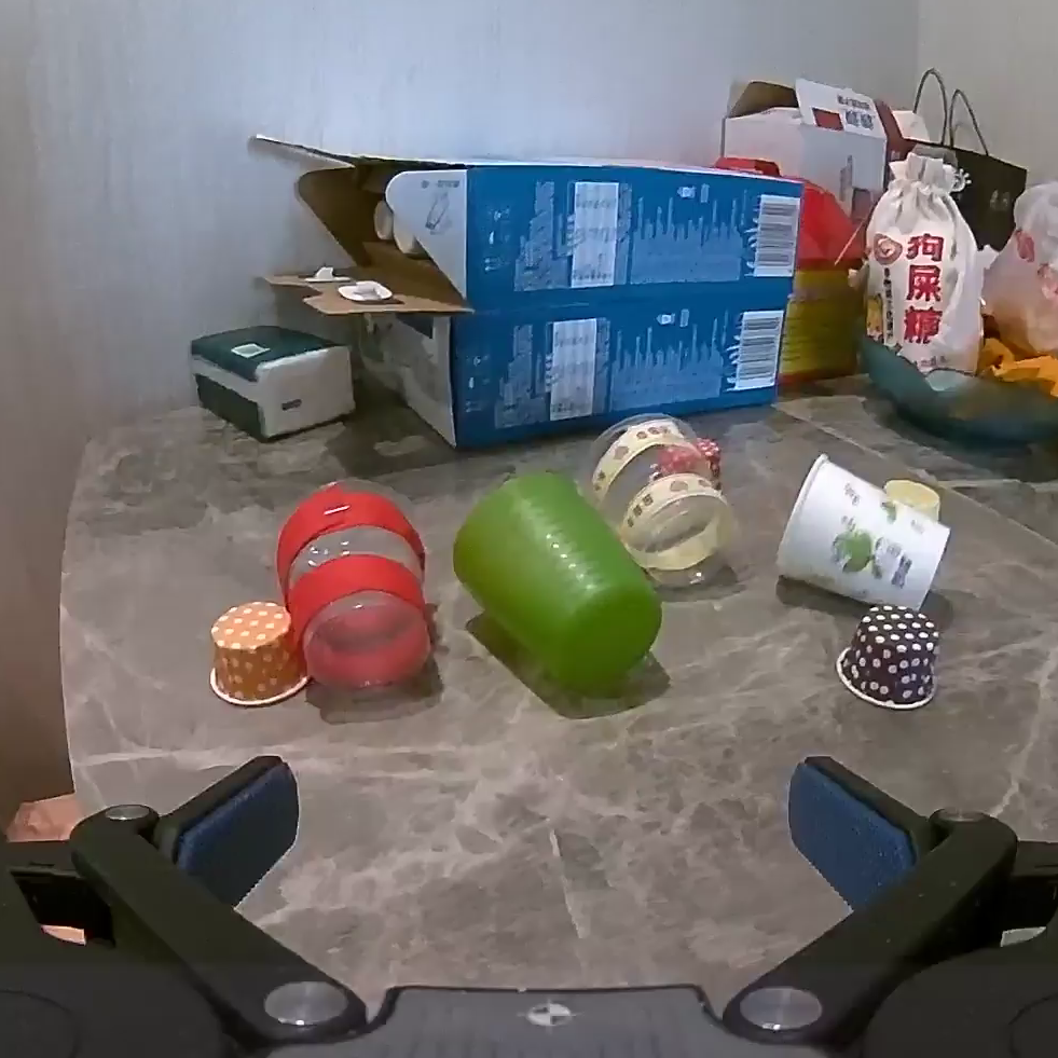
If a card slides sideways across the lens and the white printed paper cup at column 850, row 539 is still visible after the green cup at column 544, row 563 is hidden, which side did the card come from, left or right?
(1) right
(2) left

(2) left

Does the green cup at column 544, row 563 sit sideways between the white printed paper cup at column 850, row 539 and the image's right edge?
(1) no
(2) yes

(1) no

